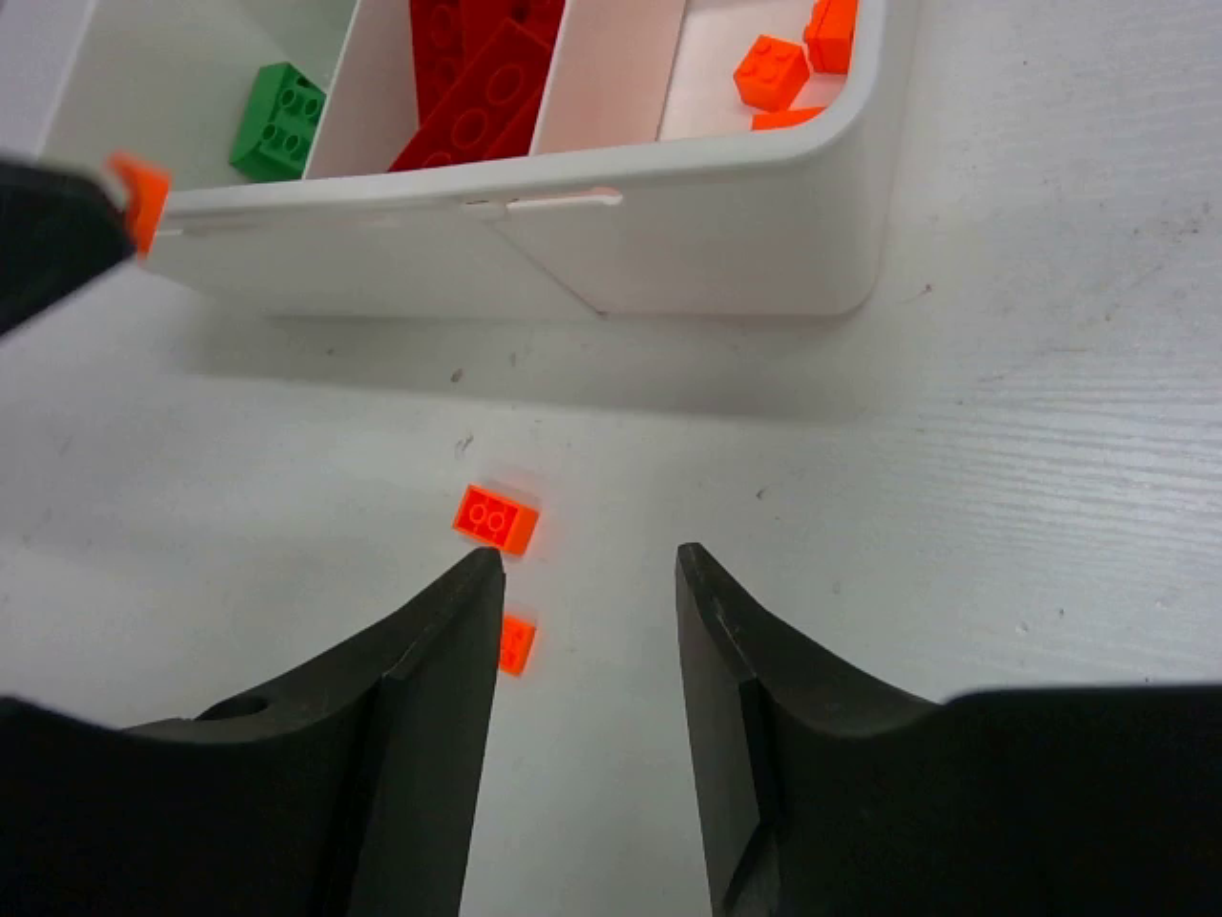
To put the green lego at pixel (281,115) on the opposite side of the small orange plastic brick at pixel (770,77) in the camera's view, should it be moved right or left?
Right
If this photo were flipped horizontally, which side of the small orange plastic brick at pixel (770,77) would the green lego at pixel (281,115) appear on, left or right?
Right
